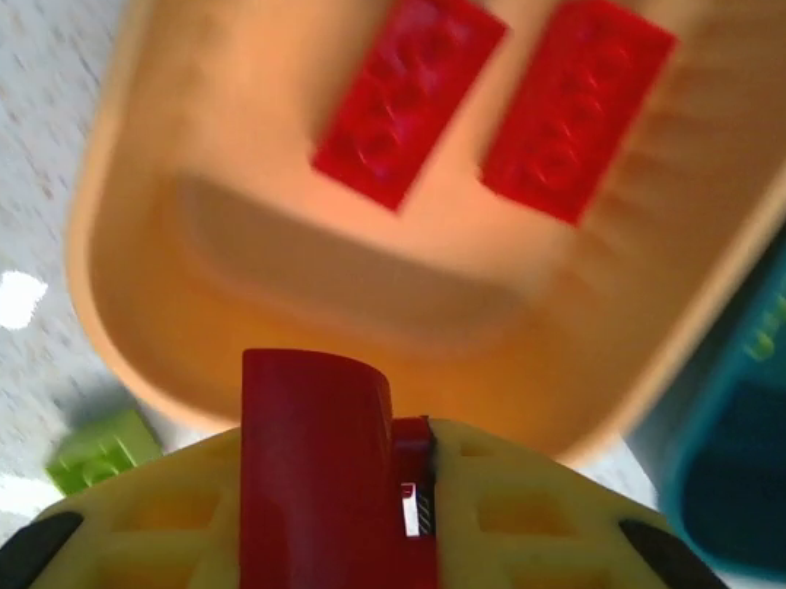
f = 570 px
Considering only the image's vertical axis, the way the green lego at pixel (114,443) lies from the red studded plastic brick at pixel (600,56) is down.
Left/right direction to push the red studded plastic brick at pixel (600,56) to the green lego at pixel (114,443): left.
